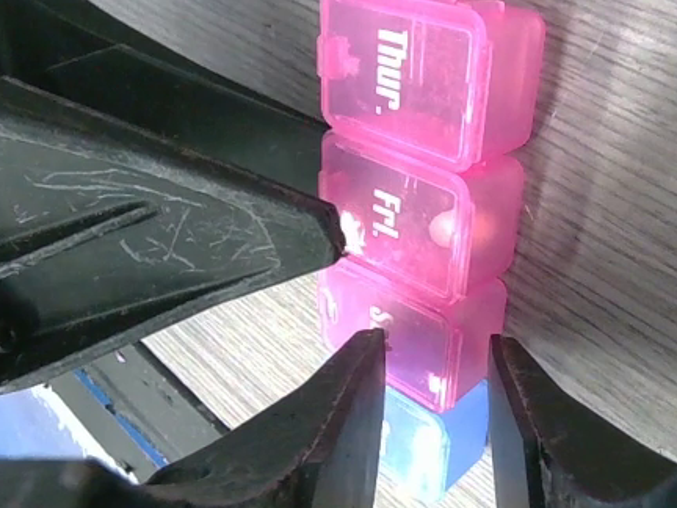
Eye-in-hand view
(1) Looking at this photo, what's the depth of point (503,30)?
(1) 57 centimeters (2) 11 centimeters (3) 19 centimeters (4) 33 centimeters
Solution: 2
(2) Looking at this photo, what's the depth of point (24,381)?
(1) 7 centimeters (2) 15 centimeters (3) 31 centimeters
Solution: 2
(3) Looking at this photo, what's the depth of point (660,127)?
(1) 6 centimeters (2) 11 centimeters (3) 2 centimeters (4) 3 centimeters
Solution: 2
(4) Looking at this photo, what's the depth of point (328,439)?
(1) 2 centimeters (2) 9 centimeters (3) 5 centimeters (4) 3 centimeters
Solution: 2
